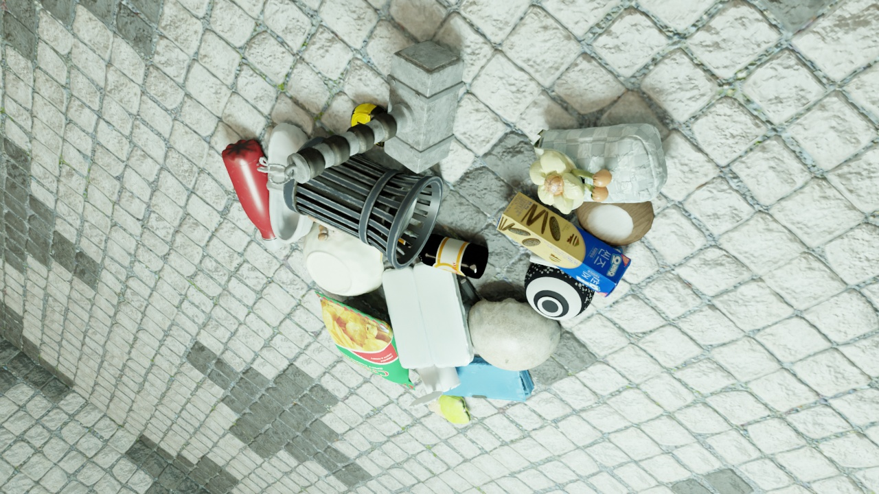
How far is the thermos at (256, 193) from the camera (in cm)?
124.5
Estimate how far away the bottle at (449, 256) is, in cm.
113.3
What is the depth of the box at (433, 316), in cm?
121.5
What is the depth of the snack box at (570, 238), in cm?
98.2
